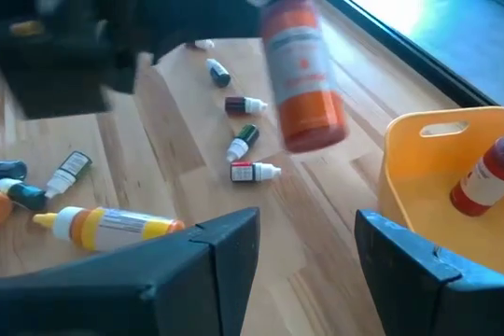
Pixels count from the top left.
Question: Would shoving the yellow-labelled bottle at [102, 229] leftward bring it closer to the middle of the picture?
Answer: no

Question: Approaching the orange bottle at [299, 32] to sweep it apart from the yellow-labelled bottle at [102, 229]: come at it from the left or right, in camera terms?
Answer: left

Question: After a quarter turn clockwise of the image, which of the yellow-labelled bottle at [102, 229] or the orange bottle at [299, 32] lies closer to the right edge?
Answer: the orange bottle

